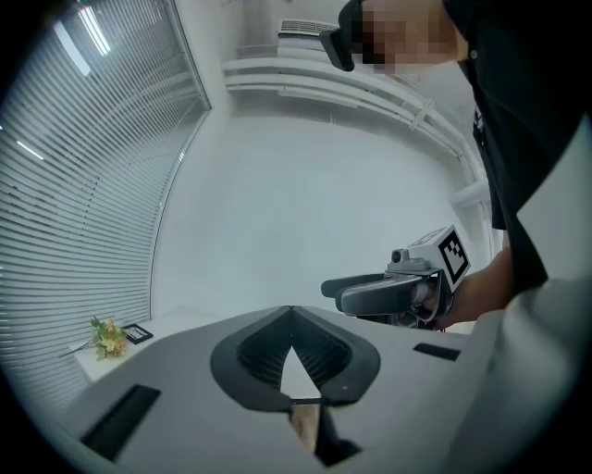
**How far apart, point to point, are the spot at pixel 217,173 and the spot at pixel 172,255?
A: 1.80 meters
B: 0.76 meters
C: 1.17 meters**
B

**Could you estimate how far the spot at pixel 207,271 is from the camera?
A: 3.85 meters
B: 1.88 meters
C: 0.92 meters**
C

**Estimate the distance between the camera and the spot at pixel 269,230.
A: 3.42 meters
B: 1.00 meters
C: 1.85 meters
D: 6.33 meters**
B

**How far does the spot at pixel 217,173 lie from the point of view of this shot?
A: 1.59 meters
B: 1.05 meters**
B

